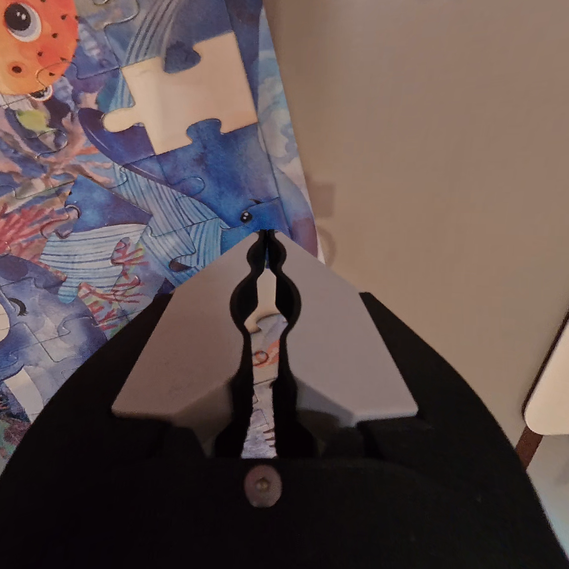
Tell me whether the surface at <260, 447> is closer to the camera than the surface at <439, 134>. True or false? False.
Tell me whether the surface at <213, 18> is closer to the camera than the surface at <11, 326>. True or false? True.
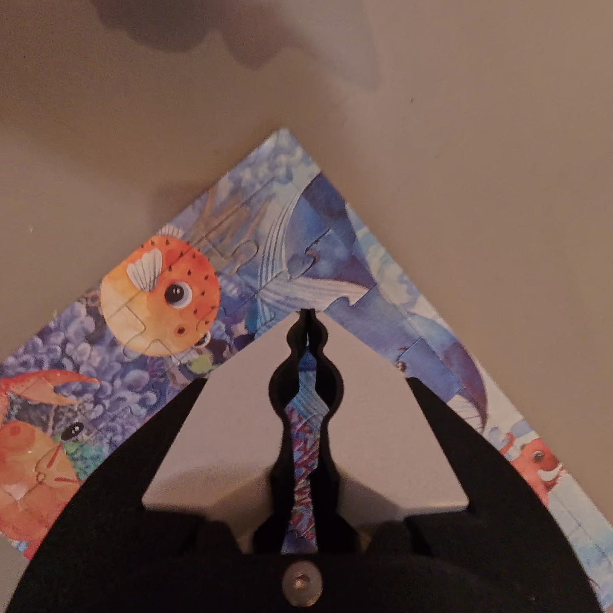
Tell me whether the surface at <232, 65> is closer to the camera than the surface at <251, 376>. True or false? False.
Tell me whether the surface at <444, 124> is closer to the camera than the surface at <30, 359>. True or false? False.
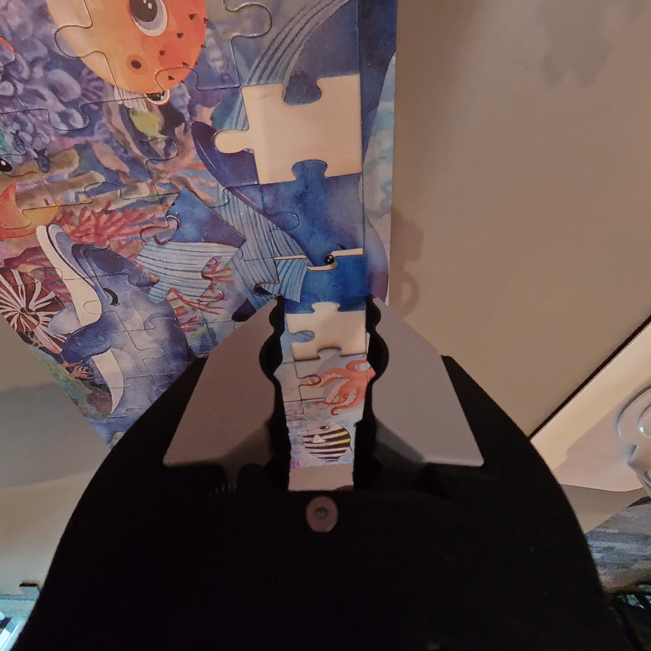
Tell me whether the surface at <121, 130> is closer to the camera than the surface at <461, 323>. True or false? True.
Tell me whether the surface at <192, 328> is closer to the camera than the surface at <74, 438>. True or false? True.
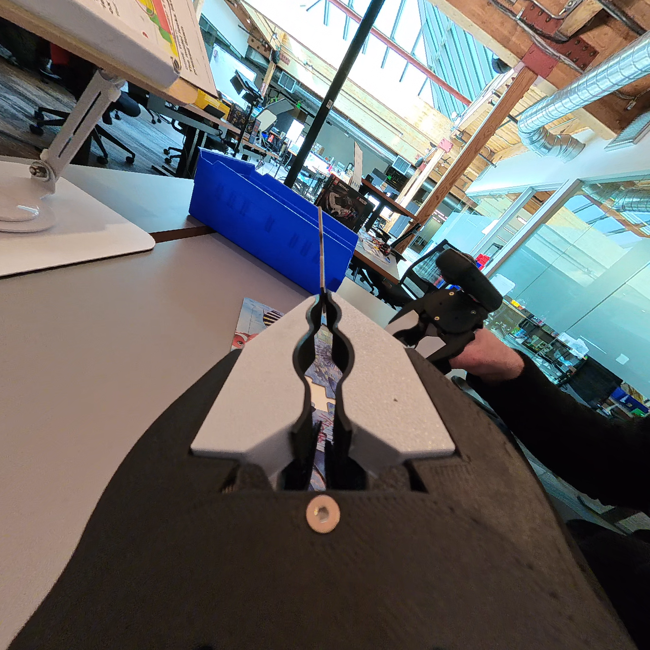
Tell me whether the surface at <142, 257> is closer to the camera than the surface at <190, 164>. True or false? True.
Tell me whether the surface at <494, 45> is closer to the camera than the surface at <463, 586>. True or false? False.
